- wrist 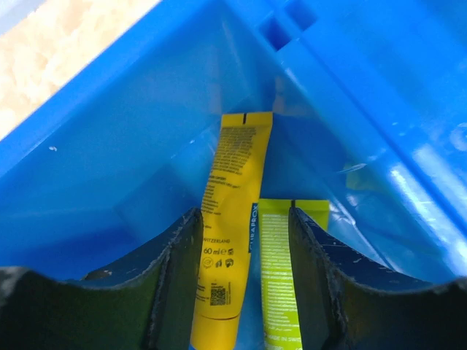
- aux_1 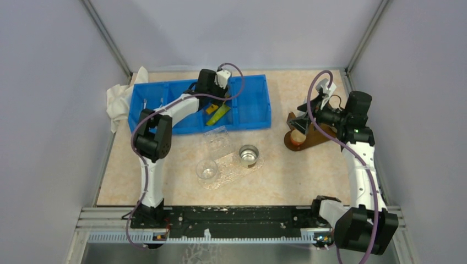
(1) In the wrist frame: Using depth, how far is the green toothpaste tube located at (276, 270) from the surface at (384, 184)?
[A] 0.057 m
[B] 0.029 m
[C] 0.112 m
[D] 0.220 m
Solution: C
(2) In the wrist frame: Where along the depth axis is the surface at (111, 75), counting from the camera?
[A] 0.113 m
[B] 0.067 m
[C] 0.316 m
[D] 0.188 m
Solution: A
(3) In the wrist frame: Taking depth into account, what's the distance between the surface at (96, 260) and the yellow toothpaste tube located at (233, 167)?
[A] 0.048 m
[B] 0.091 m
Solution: B
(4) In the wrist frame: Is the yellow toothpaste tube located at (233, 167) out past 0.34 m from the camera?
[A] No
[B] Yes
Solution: A
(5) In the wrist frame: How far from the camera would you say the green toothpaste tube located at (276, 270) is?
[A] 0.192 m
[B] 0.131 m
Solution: A
